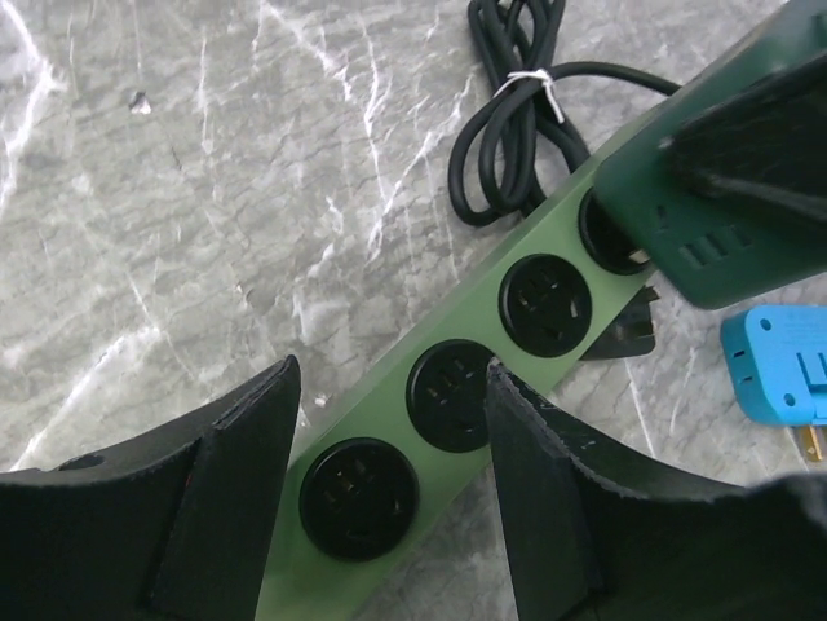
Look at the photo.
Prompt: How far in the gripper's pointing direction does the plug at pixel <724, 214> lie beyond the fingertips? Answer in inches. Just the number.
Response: 0.8

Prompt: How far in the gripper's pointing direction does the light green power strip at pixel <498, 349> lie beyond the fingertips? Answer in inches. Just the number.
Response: 0.7

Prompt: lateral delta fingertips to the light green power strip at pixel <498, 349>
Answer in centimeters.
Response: right by 3.5

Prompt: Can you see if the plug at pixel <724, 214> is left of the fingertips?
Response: Nope.

